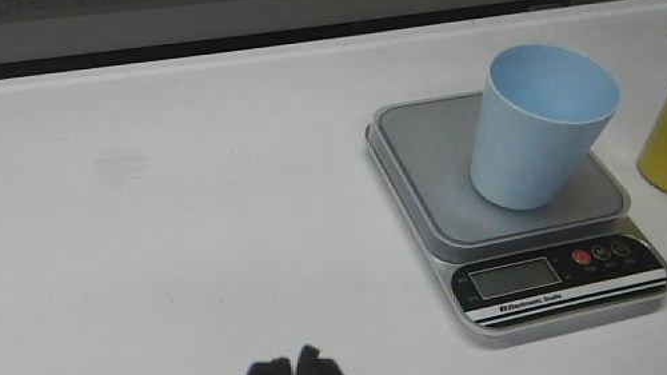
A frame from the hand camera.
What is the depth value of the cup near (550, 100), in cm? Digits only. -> 42
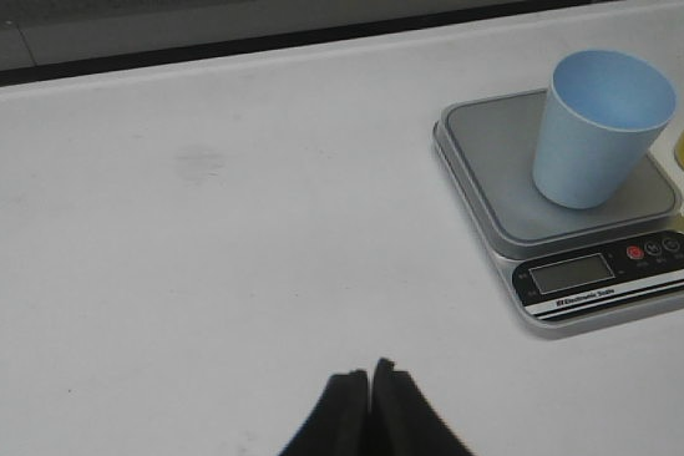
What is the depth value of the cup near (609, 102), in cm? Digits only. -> 41
